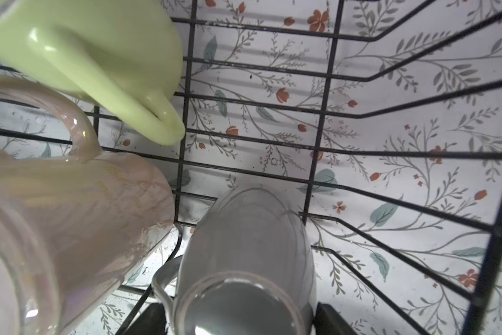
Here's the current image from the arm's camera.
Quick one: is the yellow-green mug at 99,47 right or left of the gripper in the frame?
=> left
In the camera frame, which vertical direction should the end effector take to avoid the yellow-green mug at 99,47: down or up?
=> down
